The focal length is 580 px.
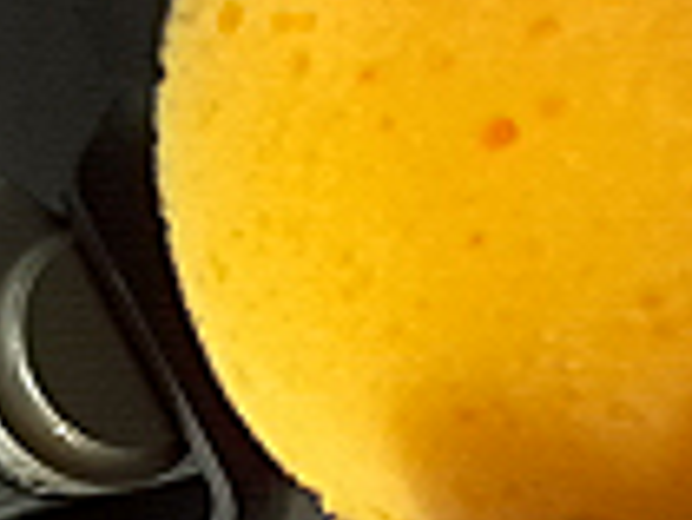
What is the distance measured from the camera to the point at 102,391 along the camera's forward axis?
0.824ft

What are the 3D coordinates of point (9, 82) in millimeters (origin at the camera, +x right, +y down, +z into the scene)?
(-197, -105, 362)

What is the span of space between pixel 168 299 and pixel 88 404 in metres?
0.052

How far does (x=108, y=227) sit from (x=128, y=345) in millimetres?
52

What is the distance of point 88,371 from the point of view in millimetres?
249

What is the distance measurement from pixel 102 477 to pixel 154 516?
0.279ft

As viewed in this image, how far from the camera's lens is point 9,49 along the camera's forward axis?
0.359 metres

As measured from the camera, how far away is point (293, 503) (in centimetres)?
28.0

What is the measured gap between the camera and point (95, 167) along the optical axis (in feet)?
0.857

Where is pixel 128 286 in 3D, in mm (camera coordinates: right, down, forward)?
(-92, 11, 257)

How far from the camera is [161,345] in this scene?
0.260 m

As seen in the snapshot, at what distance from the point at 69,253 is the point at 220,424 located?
10.0 centimetres

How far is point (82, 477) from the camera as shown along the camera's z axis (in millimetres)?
248

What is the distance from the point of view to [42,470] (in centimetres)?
24.2

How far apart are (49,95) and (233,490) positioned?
0.241 metres

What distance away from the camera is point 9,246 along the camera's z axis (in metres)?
0.248

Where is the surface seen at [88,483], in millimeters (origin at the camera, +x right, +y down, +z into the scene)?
(-106, 93, 251)
